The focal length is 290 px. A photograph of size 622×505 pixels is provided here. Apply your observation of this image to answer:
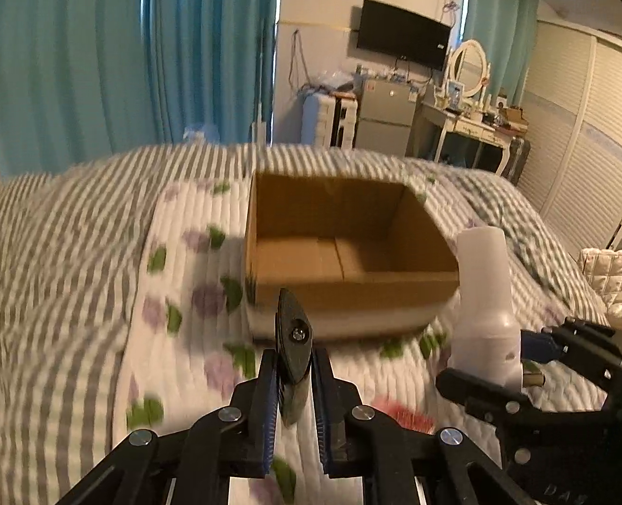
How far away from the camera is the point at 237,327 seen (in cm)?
30.7

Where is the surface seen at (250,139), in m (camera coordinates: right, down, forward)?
(-0.460, -0.903, 2.157)

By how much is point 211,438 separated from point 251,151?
618 millimetres

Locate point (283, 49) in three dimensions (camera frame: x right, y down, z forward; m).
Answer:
(-0.168, -1.459, 1.708)

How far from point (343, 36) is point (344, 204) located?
6.467ft

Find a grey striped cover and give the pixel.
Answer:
[20, 291]

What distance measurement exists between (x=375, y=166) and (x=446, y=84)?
1866mm

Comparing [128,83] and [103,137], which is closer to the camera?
[103,137]

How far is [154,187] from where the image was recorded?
1.404ft

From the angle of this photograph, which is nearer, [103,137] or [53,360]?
[53,360]

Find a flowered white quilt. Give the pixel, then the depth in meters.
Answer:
(190, 339), 0.275 meters

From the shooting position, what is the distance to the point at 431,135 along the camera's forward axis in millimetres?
1990

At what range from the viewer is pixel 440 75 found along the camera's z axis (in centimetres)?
185.1

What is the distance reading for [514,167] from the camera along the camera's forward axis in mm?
1983

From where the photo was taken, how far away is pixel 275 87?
1.890 m

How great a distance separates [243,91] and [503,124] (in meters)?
2.038

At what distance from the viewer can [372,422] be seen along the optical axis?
0.223 feet

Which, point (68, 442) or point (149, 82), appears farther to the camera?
point (149, 82)

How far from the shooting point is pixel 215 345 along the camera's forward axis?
0.272 m
